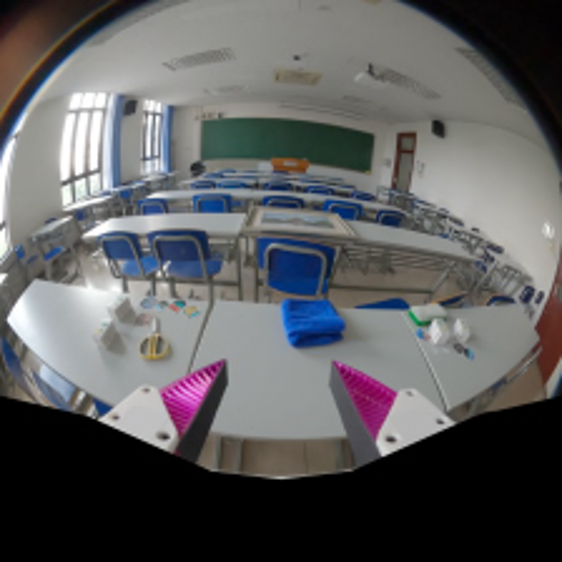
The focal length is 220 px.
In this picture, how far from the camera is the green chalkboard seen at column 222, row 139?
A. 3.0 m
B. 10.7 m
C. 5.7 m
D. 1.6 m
C.
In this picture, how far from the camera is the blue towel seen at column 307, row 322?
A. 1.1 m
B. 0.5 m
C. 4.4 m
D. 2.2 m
B.
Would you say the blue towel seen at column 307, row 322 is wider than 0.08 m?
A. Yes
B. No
A.
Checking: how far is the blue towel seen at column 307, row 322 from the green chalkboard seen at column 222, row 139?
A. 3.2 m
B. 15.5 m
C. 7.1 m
C.
